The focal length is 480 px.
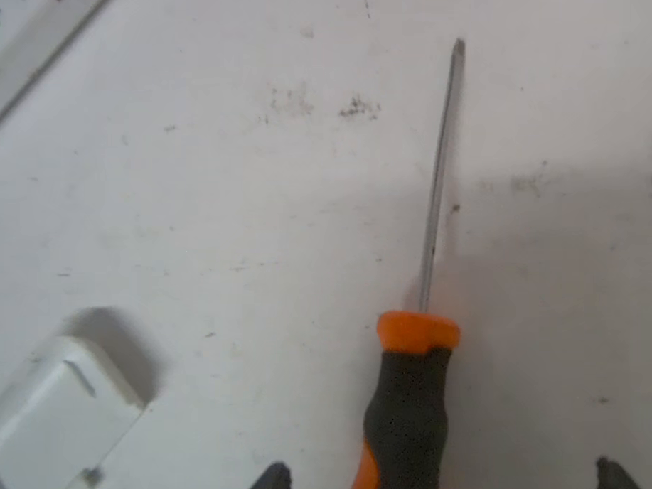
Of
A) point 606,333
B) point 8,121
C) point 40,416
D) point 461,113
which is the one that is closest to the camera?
point 606,333

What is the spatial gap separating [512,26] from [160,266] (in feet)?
0.387

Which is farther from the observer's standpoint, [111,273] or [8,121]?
[8,121]

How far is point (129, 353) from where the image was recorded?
0.148 meters

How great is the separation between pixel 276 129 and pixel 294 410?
0.239 feet

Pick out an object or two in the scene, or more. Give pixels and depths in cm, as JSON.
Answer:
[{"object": "screwdriver", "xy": [407, 421], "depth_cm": 10.4}]

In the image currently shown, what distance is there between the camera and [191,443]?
0.452 feet

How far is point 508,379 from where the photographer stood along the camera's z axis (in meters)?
0.111

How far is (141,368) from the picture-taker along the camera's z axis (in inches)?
5.75

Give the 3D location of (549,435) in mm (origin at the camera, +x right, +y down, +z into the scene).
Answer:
(53, 42, 106)

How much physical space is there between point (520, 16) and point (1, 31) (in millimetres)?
153

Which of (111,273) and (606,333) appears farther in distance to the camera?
(111,273)

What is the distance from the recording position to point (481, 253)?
4.65 inches

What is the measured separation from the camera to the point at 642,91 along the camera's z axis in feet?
0.357

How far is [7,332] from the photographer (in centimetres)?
16.4

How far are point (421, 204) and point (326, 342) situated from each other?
0.042 metres

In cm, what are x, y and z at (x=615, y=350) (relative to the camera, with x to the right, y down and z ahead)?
(6.9, 2.4, 10.3)

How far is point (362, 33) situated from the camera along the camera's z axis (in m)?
0.141
